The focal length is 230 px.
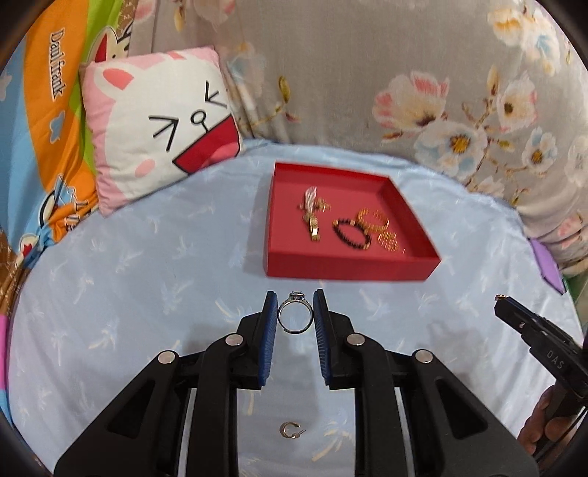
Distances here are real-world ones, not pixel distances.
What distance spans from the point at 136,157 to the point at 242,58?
350 millimetres

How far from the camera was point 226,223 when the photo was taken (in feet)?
1.122

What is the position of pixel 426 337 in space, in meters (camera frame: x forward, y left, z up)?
(0.234, -0.169, -0.126)

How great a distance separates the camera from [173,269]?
0.861 feet

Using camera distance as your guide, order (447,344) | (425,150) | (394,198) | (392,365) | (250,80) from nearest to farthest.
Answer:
(392,365) → (447,344) → (394,198) → (250,80) → (425,150)

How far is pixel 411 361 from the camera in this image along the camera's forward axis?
62 mm

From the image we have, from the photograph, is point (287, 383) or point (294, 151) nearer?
point (287, 383)

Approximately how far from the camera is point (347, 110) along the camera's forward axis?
476mm

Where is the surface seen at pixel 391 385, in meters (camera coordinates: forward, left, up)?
(0.053, -0.029, -0.044)

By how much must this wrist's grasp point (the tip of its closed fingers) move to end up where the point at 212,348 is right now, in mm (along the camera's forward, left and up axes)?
(-58, 30, -6)

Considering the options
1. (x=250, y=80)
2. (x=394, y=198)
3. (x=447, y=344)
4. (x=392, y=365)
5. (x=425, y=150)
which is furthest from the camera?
(x=425, y=150)

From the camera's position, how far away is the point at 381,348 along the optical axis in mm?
72

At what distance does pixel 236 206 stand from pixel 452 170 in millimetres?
597

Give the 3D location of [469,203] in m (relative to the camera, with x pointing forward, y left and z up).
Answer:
(0.478, -0.480, 0.096)

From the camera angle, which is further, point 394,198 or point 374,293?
point 394,198

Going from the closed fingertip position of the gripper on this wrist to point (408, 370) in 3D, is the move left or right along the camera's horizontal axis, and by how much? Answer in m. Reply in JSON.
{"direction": "right", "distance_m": 0.041}

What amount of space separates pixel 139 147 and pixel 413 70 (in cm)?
58.3

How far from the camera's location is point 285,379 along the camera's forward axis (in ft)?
0.618

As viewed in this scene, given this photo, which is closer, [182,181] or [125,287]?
[125,287]

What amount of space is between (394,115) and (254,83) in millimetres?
354

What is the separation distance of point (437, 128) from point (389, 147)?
0.146 meters

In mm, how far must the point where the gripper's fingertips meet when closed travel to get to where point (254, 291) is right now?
141

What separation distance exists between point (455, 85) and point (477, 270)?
0.418m

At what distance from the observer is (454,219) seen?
1.411ft

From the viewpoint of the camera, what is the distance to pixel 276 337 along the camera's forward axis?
221mm

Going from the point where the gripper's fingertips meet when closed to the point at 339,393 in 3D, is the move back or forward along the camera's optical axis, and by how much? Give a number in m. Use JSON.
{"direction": "forward", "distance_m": 0.051}

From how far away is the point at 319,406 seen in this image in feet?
0.561
